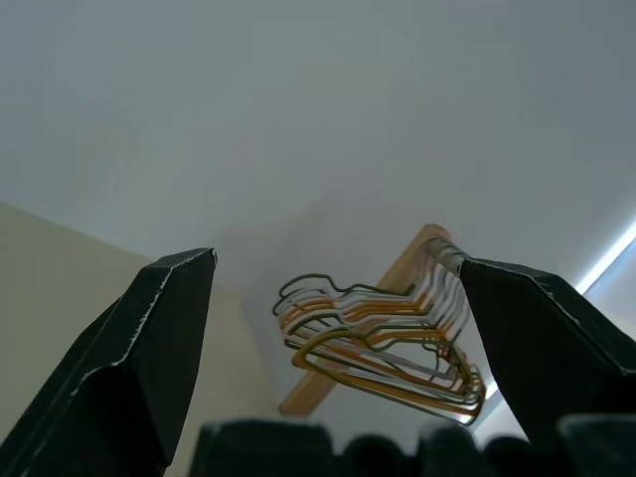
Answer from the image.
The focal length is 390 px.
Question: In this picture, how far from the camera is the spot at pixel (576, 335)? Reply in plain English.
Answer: About 64 mm from the camera.

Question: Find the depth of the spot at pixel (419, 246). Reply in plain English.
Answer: Somewhere near 487 mm.

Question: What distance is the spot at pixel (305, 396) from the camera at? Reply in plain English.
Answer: I'd say 511 mm.

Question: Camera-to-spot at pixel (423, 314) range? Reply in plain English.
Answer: Roughly 449 mm from the viewpoint.

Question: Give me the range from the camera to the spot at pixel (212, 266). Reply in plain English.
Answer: Maybe 108 mm.

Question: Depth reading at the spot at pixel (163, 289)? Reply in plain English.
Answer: It's 71 mm away.

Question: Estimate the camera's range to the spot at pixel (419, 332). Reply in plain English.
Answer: Close to 430 mm.

